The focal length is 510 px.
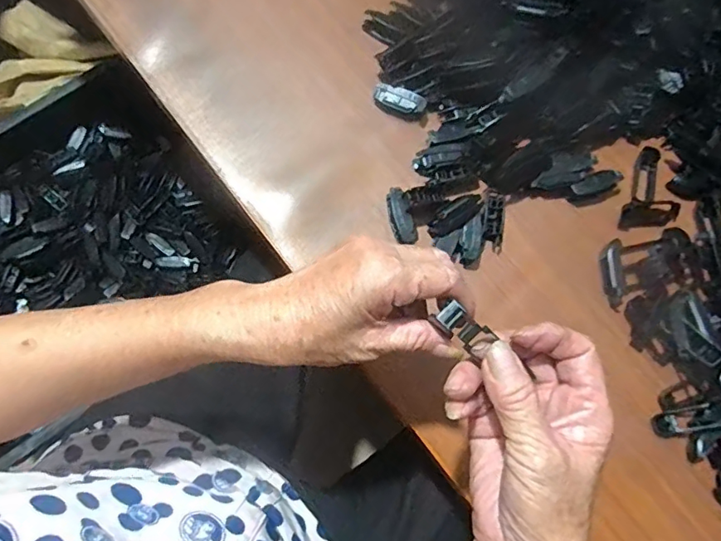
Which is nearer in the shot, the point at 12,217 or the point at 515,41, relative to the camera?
the point at 515,41

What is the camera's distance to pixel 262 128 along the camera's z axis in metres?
0.443

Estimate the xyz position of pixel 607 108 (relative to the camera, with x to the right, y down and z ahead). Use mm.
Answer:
(212, -140, 444)

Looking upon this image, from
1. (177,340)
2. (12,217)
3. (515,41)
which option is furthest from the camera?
(12,217)

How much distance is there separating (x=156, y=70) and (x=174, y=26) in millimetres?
51

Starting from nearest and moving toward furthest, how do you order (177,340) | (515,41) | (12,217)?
(177,340) → (515,41) → (12,217)

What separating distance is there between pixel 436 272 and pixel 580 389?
94 mm

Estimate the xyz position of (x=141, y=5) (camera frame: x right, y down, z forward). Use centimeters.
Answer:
(-20.4, -24.7, 46.5)

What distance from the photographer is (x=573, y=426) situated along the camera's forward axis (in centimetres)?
25.7

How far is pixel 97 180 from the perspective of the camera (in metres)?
0.767

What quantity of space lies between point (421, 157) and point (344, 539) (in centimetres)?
37.2

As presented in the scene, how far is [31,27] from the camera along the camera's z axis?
2.977ft

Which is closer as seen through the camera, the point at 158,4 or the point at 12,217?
the point at 158,4

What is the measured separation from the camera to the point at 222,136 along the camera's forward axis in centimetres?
43.8

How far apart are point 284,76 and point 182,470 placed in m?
0.345

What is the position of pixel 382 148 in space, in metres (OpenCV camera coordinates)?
(0.019, -0.108, 0.450)

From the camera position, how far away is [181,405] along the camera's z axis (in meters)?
0.514

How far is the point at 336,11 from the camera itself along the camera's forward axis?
0.481 metres

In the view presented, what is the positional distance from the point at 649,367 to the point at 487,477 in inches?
8.91

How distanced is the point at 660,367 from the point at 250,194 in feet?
1.217

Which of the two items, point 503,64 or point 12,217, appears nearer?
point 503,64

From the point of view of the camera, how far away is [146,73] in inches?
17.46

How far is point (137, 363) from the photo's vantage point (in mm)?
276
